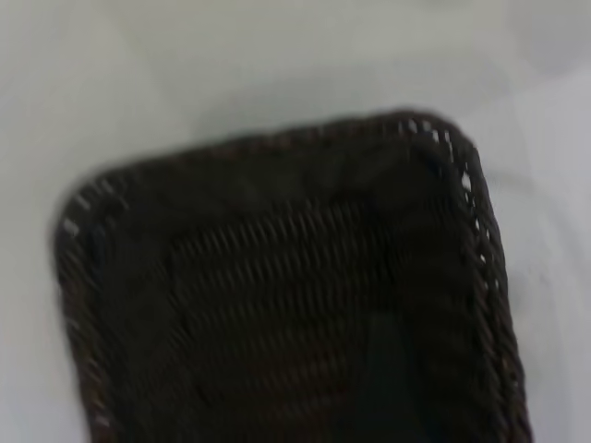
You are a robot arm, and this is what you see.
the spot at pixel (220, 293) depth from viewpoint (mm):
349
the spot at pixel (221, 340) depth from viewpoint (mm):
351
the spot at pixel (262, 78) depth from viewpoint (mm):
347
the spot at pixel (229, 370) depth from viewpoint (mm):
352
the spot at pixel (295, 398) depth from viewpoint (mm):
350
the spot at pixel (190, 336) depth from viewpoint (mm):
352
